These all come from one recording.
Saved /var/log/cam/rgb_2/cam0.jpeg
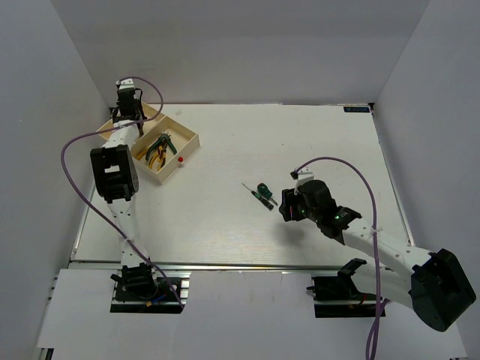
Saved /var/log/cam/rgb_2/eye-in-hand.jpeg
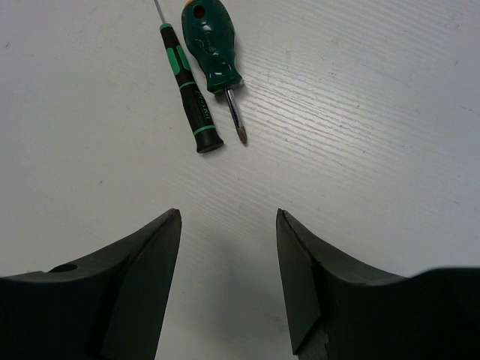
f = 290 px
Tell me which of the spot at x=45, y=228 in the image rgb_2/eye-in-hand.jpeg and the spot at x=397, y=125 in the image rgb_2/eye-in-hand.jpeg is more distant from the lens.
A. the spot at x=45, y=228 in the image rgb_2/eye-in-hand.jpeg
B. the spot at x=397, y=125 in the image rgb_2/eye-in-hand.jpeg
A

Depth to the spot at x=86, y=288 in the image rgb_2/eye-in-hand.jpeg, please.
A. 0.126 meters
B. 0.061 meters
B

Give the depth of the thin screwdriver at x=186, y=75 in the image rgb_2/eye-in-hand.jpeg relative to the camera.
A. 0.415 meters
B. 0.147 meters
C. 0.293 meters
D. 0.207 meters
D

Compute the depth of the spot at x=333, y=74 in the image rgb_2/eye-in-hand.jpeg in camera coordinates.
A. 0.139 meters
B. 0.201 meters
B

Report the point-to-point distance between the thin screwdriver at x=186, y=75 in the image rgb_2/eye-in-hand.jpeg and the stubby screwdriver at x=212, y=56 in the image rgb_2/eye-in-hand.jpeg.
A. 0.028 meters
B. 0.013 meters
A

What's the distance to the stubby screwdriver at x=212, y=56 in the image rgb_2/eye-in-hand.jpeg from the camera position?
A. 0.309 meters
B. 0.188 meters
B

